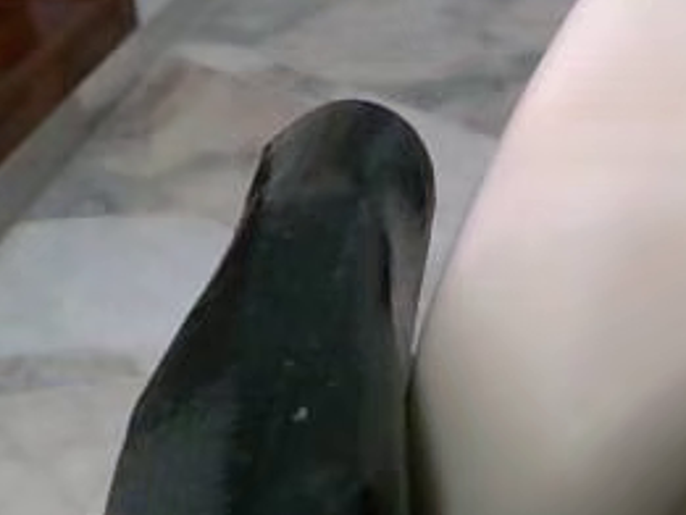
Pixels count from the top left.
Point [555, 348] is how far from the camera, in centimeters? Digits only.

5.9

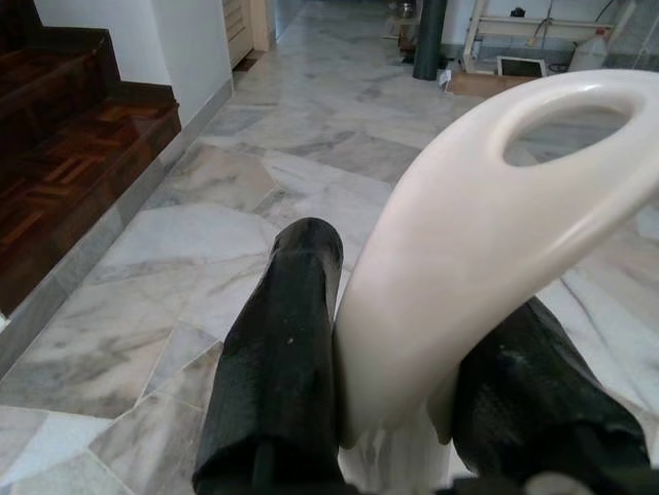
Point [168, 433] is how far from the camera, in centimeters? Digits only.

78.0

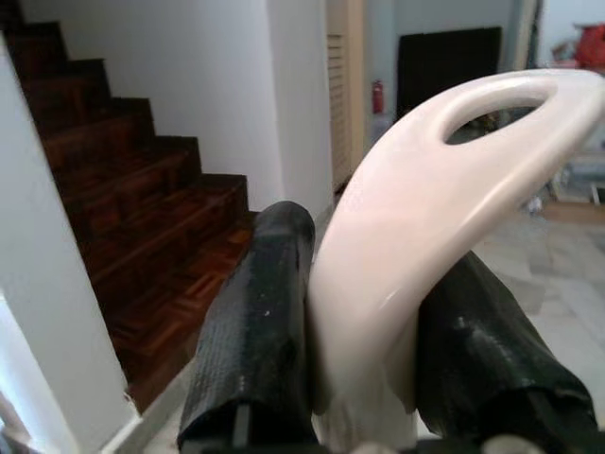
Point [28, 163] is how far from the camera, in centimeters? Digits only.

68.3

